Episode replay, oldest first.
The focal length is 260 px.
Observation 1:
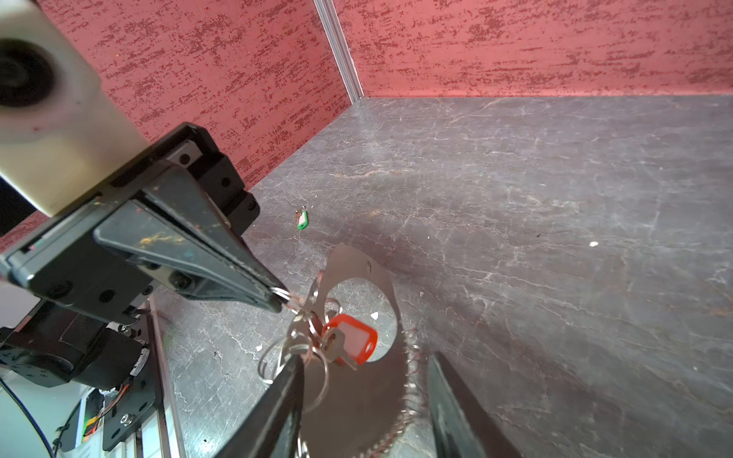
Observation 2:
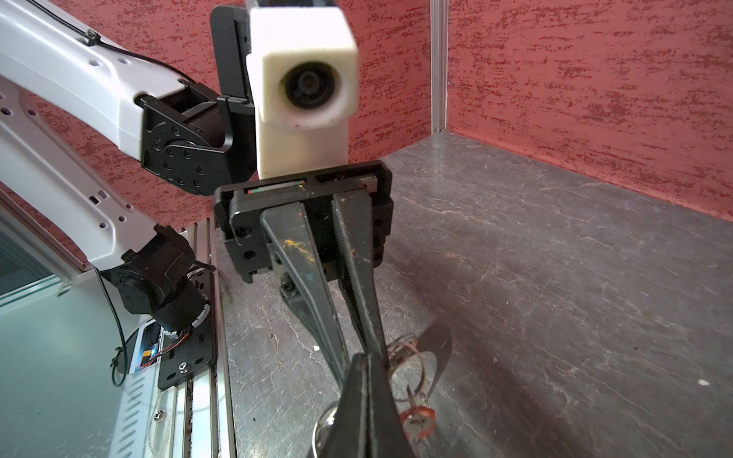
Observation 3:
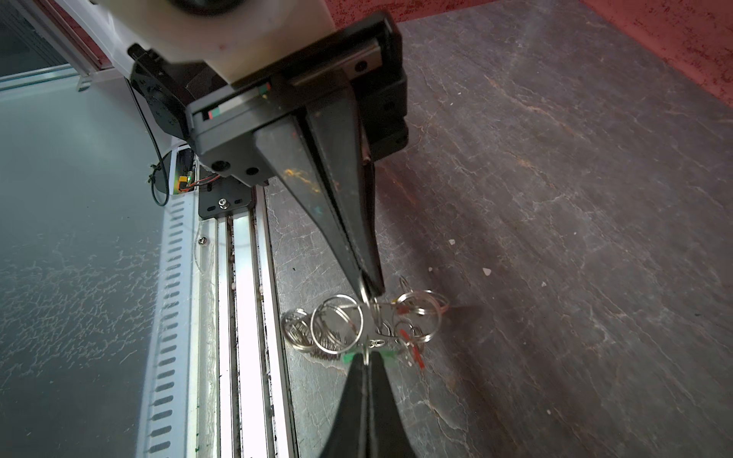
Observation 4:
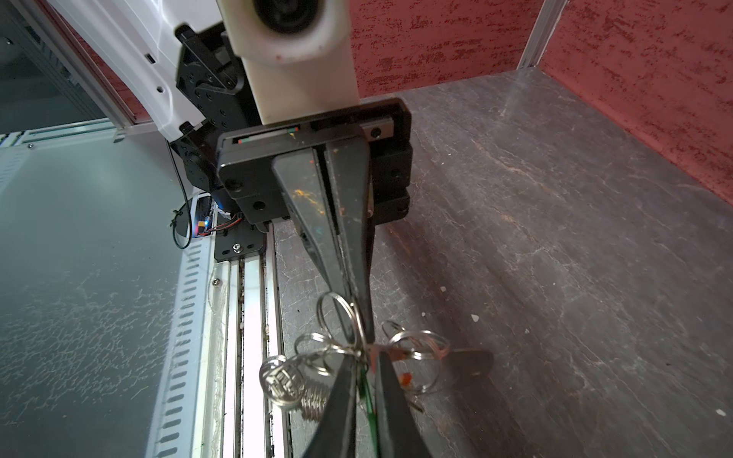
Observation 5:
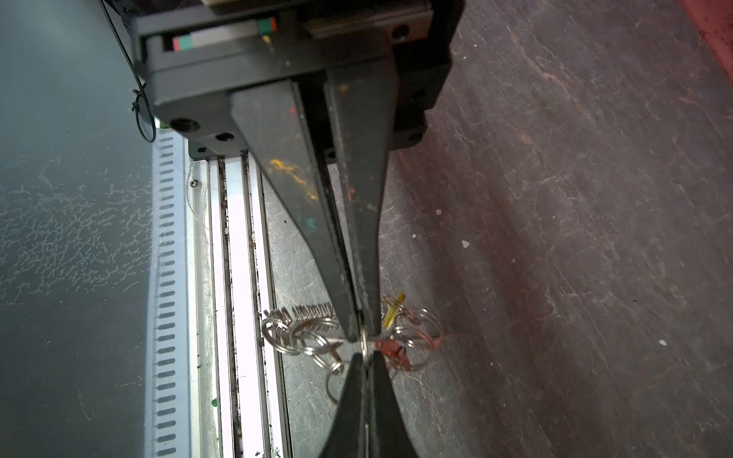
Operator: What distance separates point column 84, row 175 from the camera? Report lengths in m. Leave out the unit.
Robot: 0.320
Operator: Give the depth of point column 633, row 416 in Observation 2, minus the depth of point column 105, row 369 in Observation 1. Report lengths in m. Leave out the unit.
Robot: -0.096
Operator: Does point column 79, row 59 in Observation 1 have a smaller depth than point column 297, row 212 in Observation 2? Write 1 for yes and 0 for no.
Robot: 1
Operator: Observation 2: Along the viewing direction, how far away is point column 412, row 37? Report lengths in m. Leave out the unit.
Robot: 0.703
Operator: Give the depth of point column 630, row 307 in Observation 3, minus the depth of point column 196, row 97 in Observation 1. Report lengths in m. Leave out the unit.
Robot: -0.323
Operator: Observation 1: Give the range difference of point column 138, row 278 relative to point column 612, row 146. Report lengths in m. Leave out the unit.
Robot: -0.195
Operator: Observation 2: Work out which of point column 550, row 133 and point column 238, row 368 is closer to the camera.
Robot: point column 238, row 368
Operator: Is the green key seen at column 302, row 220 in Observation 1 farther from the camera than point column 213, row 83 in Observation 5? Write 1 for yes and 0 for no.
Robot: 1
